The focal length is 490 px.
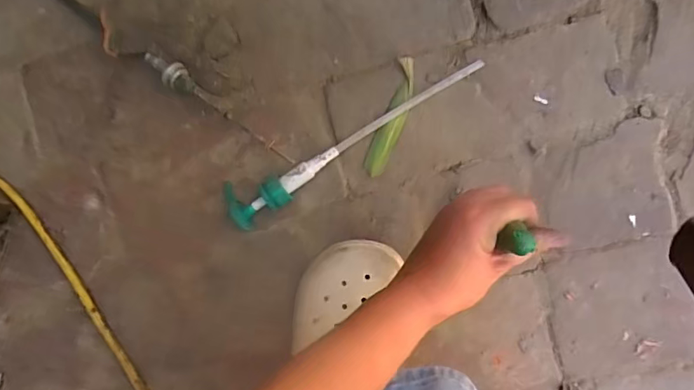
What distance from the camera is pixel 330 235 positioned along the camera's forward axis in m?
0.49

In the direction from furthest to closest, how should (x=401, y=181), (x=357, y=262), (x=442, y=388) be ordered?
(x=401, y=181), (x=357, y=262), (x=442, y=388)

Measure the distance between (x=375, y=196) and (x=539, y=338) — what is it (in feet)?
0.69

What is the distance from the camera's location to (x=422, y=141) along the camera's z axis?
1.579ft

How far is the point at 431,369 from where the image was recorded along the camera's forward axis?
15.35 inches

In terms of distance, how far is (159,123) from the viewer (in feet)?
1.65

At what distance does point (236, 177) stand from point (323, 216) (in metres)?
0.10

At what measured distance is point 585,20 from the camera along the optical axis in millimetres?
472

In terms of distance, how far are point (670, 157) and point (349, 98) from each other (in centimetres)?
31.5

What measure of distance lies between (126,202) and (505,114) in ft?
1.31

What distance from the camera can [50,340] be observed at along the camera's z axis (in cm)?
51.2

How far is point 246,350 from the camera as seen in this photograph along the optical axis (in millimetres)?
492

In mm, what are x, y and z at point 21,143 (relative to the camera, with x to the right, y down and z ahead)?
(-344, -54, 513)

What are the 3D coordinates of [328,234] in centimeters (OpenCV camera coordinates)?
(-1.9, 4.0, 49.4)

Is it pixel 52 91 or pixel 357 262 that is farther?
pixel 52 91

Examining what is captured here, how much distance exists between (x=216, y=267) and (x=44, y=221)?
0.19 m

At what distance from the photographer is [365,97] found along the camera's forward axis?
0.49 meters

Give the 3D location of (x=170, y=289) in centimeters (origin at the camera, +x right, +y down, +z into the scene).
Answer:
(-18.6, 10.0, 50.9)

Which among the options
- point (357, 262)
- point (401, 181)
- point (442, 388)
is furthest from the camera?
point (401, 181)

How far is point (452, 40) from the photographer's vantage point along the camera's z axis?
0.48 m

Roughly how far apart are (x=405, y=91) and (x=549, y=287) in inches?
9.35

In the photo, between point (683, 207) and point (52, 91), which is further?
point (52, 91)
